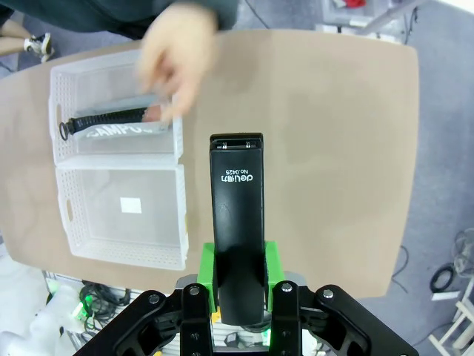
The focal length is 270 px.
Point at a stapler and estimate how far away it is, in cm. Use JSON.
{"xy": [237, 208], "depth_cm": 12.9}
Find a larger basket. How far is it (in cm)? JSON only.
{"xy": [69, 216], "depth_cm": 54.5}
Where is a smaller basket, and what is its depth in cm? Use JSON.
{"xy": [56, 96], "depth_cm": 46.0}
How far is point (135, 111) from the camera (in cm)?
43.1
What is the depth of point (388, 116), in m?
0.477
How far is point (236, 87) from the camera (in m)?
0.490
